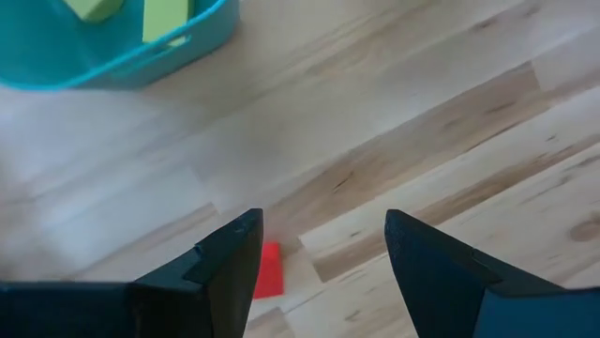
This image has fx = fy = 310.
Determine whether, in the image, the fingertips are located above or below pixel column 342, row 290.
above
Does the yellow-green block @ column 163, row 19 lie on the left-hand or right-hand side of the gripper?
left
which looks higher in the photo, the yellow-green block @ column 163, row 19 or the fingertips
the yellow-green block @ column 163, row 19
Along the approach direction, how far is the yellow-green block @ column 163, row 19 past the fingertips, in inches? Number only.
5.0
